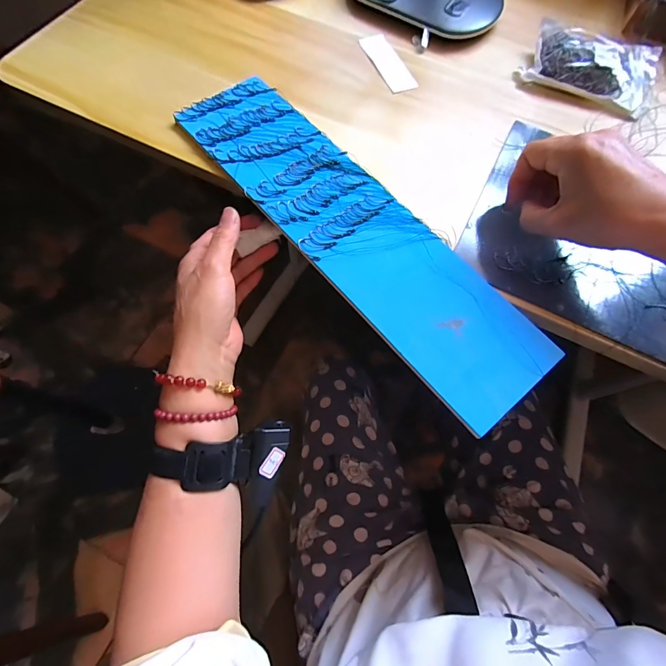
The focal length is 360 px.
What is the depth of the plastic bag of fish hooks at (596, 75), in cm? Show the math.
Endpoints: (536, 46), (654, 85)
Actual size ≈ 13.6 cm
Size in the image = √((654 - 536)² + (85 - 46)²) = 124 px
Depth = focal length · actual size / size in the image = 360 · 13.6 / 124 = 39.5 cm
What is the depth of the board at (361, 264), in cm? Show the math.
Endpoints: (228, 88), (522, 397)
Actual size ≈ 36.9 cm
Size in the image = √((522 - 228)² + (397 - 88)²) = 427 px
Depth = focal length · actual size / size in the image = 360 · 36.9 / 427 = 31.1 cm
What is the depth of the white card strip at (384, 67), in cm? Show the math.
Endpoints: (369, 36), (407, 91)
Actual size ≈ 7.5 cm
Size in the image = √((407 - 369)² + (91 - 36)²) = 67 px
Depth = focal length · actual size / size in the image = 360 · 7.5 / 67 = 40.3 cm
